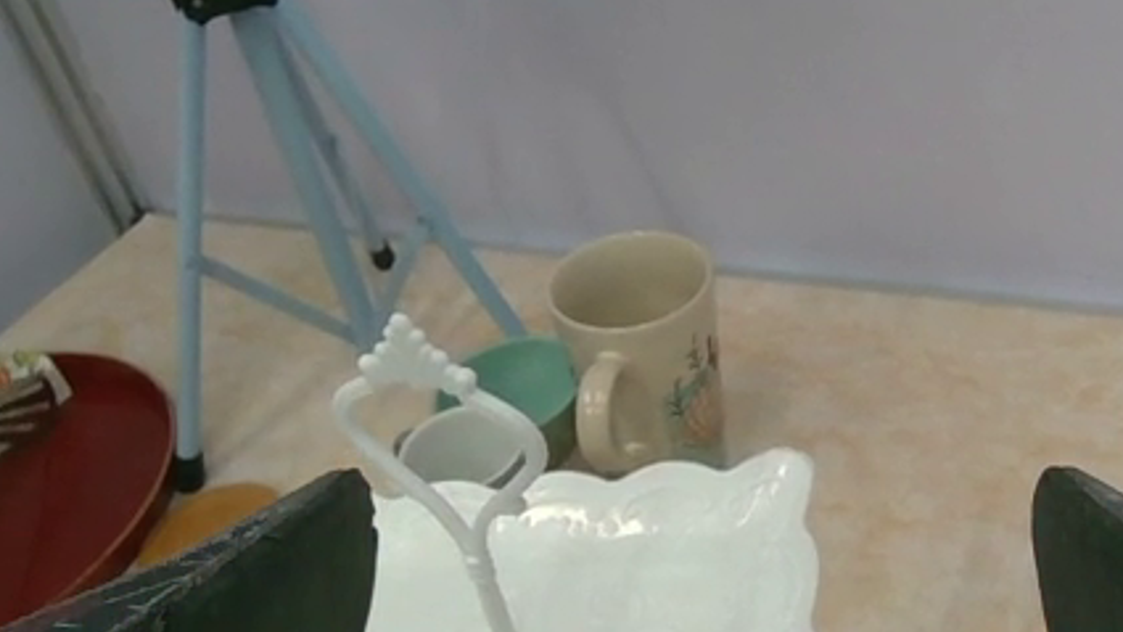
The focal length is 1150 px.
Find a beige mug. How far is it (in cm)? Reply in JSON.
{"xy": [635, 284], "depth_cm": 66.4}
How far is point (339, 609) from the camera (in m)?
0.131
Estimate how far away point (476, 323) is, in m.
0.836
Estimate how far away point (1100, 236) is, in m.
0.777
